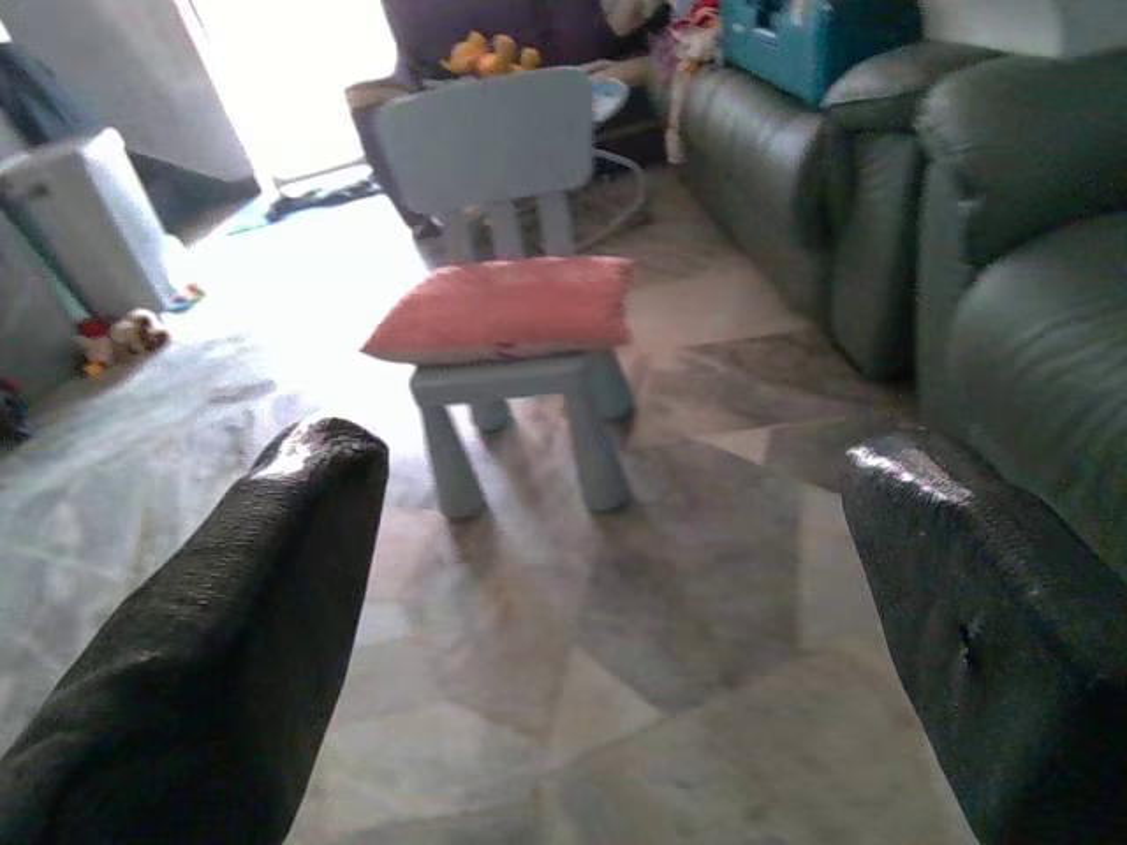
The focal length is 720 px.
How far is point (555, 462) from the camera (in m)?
1.343
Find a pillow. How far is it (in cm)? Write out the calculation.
Pixel: (534, 307)
Endpoints: (382, 320), (624, 300)
Span in the image = √((624 - 382)² + (320 - 300)²) = 243 px
Physical span ≈ 39.2 cm
Depth = focal length × physical span / span in the image = 720 × 39.2 / 243 = 116.1 cm
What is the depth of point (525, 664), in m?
1.005
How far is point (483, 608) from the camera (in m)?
1.103
